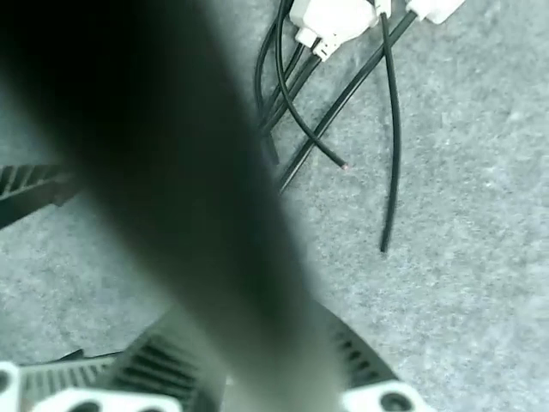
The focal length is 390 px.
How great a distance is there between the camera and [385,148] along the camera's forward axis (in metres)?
0.217

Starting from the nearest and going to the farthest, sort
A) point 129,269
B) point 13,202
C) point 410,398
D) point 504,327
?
point 410,398 → point 13,202 → point 504,327 → point 129,269

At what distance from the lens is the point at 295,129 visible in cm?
22.4

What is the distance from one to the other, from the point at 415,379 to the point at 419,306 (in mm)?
39

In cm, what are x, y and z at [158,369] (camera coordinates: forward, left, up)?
(8.0, 2.6, -3.4)

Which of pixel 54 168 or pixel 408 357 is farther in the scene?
pixel 408 357

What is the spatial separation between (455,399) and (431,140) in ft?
0.459

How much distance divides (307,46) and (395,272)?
0.135 metres

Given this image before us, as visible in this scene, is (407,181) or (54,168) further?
(407,181)

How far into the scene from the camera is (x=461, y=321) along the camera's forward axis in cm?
20.8

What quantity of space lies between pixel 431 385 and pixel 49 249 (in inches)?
9.26

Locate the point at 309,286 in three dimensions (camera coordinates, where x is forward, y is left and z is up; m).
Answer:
(0.218, -0.014, -0.045)

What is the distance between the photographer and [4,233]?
24.2 cm

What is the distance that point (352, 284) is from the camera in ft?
0.708

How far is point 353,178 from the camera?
0.218 m

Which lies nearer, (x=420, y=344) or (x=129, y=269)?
(x=420, y=344)

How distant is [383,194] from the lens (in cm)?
21.6

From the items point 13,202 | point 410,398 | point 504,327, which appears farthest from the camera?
point 504,327

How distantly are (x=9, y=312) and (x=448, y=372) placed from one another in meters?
0.261

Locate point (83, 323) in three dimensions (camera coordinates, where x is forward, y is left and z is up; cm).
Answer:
(23.3, 12.0, -7.0)

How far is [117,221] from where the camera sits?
0.234 meters

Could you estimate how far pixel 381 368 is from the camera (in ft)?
0.275

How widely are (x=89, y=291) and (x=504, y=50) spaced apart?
0.275m
